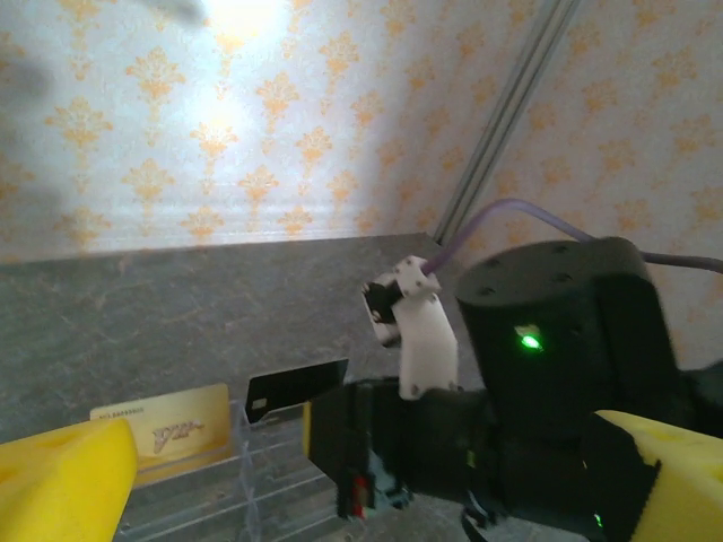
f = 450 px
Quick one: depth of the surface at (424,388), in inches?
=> Along the camera's viewing axis, the surface at (424,388) is 9.6 in out.
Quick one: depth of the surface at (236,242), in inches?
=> Along the camera's viewing axis, the surface at (236,242) is 25.8 in out.
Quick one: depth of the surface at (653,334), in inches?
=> Along the camera's viewing axis, the surface at (653,334) is 5.8 in out.
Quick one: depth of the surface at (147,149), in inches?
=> Along the camera's viewing axis, the surface at (147,149) is 20.1 in out.
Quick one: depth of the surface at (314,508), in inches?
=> Along the camera's viewing axis, the surface at (314,508) is 14.7 in out.
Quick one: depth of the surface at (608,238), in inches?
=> Along the camera's viewing axis, the surface at (608,238) is 6.7 in out.
